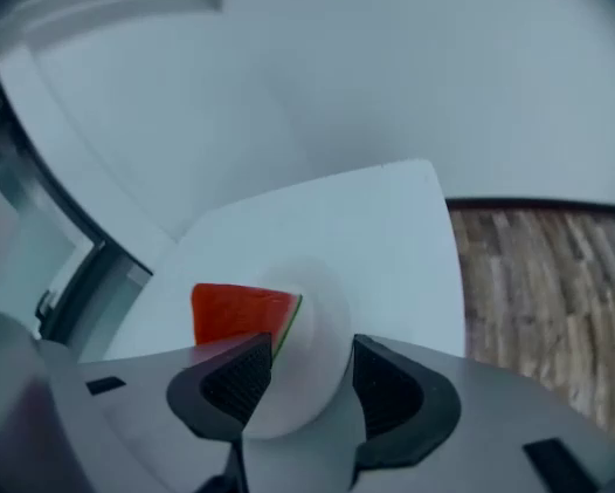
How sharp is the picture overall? Rather soft and blurry
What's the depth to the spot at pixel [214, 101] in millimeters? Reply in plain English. It's about 556 mm away.
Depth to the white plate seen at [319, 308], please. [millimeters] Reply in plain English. The white plate seen at [319, 308] sits about 138 mm away.
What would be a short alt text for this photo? Gripper reaching toward a red wedge with a green edge
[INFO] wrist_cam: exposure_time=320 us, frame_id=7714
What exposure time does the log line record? The log line records an exposure time of 320 us.
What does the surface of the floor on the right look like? It has a streaky, wood-like pattern in brown and grey tones.
